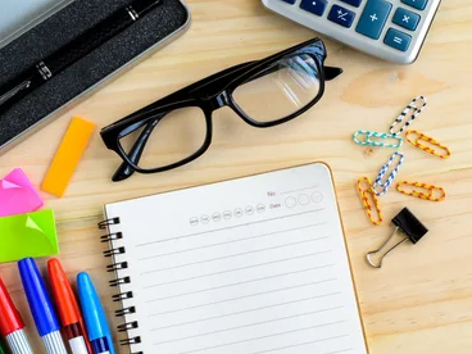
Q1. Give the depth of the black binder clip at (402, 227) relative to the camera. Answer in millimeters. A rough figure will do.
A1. Approx. 709 millimetres

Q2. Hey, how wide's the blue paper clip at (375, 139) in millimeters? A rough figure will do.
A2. Approx. 8 millimetres

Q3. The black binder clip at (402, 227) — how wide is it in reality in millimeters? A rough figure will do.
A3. Approx. 19 millimetres

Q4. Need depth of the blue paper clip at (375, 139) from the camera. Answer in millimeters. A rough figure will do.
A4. Approx. 720 millimetres

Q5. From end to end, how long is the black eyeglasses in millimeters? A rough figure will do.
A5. Approx. 140 millimetres

